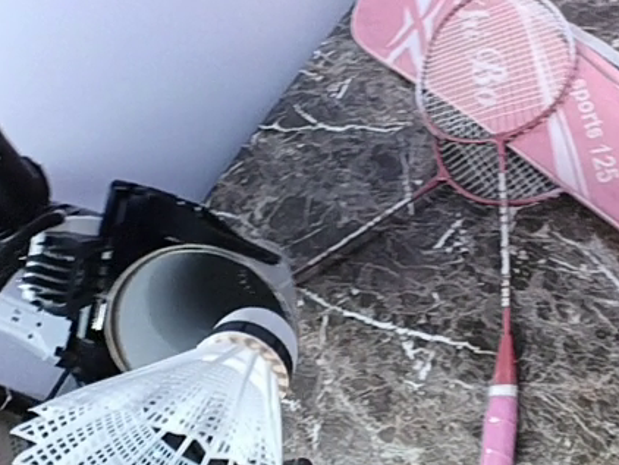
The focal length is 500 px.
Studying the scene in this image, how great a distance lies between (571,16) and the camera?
1.705ft

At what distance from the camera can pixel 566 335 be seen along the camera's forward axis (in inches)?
14.69

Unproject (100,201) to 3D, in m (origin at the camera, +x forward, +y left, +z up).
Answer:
(0.738, 0.326, 0.048)

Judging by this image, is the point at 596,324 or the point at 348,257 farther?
the point at 348,257

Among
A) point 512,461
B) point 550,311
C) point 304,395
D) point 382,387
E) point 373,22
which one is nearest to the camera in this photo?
point 512,461

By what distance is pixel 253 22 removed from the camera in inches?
30.99

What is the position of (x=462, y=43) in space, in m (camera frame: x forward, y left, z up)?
(0.587, -0.197, 0.237)

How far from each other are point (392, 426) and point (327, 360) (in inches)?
4.18

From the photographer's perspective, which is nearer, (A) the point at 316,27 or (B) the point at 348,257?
(B) the point at 348,257

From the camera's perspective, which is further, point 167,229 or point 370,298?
point 370,298

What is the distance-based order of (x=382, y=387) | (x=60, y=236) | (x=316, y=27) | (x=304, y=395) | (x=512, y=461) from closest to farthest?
(x=60, y=236)
(x=512, y=461)
(x=382, y=387)
(x=304, y=395)
(x=316, y=27)

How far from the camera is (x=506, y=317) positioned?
39.7cm

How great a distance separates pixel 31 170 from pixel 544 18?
55.9 centimetres

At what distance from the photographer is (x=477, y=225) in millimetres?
477

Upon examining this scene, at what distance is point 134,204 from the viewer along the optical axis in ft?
0.897

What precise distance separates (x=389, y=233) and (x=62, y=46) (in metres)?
0.518

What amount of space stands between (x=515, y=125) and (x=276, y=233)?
32.7 cm

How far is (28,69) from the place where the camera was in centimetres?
60.4

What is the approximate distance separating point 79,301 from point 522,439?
1.101ft

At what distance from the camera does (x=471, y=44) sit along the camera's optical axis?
57.9 centimetres

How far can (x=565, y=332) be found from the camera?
0.374 metres

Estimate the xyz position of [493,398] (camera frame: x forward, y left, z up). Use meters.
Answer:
(0.363, -0.145, -0.129)

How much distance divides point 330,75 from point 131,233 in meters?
0.553
